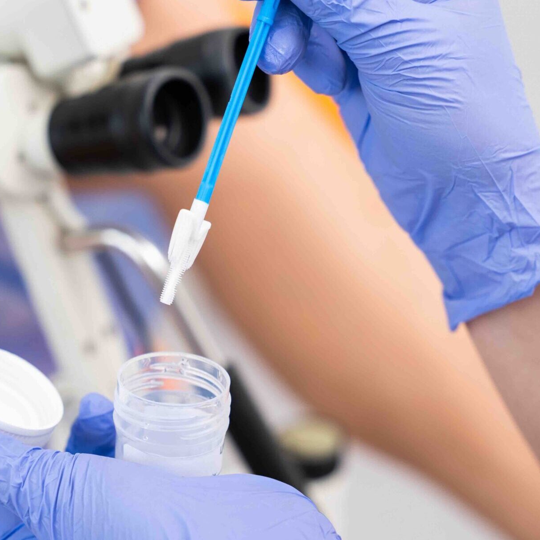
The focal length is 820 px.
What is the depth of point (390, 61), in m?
0.25
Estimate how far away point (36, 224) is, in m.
0.35
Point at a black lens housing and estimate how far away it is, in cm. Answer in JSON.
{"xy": [132, 125], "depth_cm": 27.5}
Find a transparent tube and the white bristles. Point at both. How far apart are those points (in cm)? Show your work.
Transparent tube: pixel (172, 412), depth: about 22.9 cm
White bristles: pixel (184, 247), depth: about 24.6 cm
Gap in the image plane: about 4.7 cm
Depth gap = 24.6 - 22.9 = 1.7 cm
Total distance = sqrt(gap in the image plane^2 + depth gap^2) = sqrt(4.7^2 + 1.7^2) = 5.0 cm
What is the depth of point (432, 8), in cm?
25.5
